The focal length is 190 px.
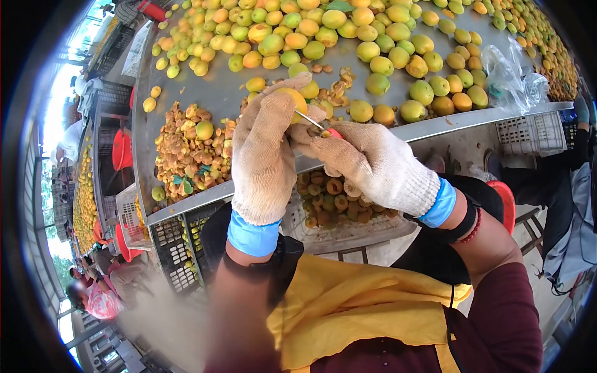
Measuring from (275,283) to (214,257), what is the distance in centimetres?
12.2

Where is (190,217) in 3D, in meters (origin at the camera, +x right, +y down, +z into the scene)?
(-0.492, 0.106, 0.630)

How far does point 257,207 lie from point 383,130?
149mm

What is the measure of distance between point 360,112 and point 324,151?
0.545 feet

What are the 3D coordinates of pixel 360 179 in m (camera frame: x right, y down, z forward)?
(0.042, -0.010, 0.176)

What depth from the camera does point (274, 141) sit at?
158 mm

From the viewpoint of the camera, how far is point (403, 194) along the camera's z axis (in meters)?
0.174

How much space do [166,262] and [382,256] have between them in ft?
3.474

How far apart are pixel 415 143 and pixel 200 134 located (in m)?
0.735

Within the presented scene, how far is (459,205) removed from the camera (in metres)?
0.171

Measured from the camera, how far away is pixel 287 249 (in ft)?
0.843

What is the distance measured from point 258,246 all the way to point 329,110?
0.252 meters

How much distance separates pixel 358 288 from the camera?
301 millimetres

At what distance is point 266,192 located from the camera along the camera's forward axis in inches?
6.90

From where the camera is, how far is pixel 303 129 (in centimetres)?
19.7

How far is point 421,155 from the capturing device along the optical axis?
676mm

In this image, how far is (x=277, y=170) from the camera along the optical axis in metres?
0.172

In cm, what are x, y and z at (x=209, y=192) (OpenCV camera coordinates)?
(-20.7, 0.4, 33.6)
